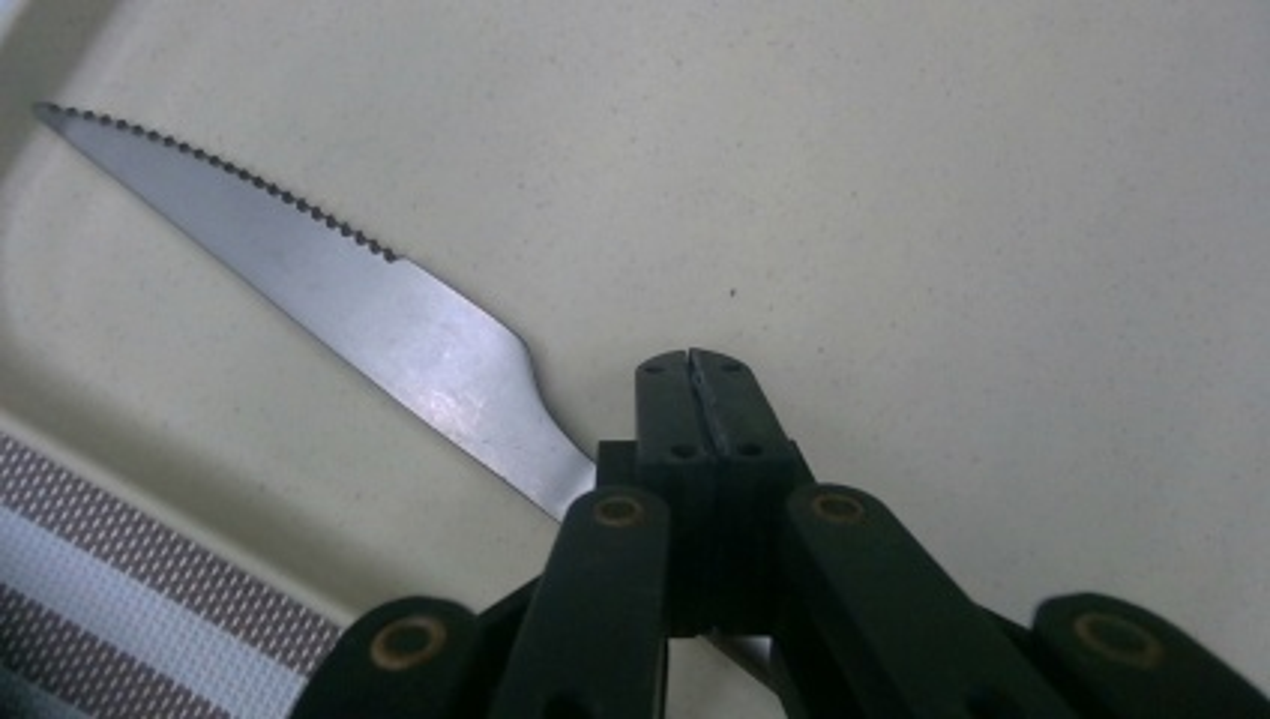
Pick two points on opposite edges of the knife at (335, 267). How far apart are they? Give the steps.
True size ≈ 1.9 cm
Opposite edges: (298, 318), (361, 234)
Size in pixels = √((361 − 298)² + (318 − 234)²) = 105 px
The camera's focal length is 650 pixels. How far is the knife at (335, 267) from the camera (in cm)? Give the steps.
Depth = focal length × true size / size in pixels = 650 × 1.9 / 105 = 11.8 cm
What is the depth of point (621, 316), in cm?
11.8
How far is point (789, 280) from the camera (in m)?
0.119
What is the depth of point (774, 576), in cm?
7.7
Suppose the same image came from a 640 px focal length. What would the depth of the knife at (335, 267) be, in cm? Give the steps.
Depth = focal length × true size / size in pixels = 640 × 1.9 / 105 = 11.6 cm
